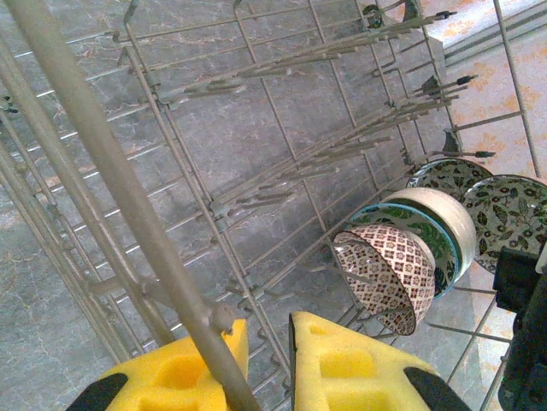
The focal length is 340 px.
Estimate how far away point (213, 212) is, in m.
0.326
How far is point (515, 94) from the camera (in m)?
0.605
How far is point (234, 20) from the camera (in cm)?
35.8
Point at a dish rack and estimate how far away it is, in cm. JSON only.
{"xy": [248, 209], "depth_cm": 35.1}
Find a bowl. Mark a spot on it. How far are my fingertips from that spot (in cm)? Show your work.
Where the fingertips would meet: at (273, 330), depth ~ 9.4 cm
Bowl: at (433, 203), depth ~ 32.8 cm
Ahead = object depth - fingertip depth = 32.8 - 9.4 = 23.4 cm
Right of the fingertips ~ 16.0 cm
Down from the fingertips ~ -3.8 cm
Total distance = sqrt(ahead**2 + right**2 + down**2) = sqrt(23.4**2 + 16.0**2 + (-3.8)**2) = 28.6 cm
